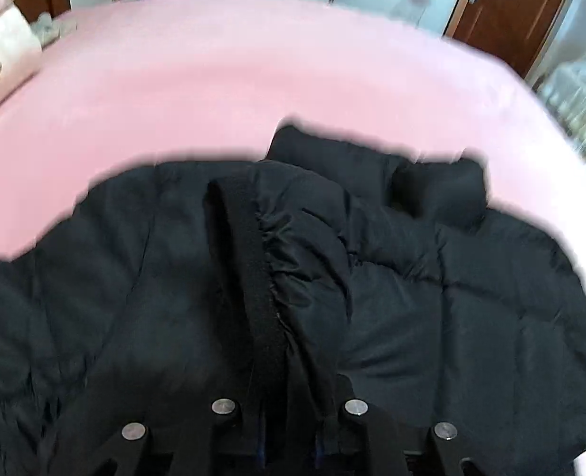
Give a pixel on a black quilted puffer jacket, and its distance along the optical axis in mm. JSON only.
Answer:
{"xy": [450, 298], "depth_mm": 175}

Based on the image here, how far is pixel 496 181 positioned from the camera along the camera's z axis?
0.33 meters

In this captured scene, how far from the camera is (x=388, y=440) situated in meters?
0.06

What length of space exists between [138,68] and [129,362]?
46.4 centimetres

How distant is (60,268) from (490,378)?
28.9 centimetres

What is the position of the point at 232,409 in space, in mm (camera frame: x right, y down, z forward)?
(-17, 48, 71)

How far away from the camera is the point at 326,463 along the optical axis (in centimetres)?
6.0

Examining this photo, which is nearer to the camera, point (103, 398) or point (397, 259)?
point (103, 398)

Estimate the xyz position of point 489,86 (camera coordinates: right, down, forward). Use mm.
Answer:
(547, -448, 607)

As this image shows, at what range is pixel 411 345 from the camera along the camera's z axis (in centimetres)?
15.3

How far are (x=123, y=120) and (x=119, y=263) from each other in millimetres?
232

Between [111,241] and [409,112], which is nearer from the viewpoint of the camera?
[111,241]

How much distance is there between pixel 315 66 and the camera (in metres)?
0.42

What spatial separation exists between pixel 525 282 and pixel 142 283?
0.949ft

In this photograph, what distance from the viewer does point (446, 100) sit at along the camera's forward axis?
1.456ft

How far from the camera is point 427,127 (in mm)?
361

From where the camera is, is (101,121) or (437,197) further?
(101,121)

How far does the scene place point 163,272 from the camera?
157 mm
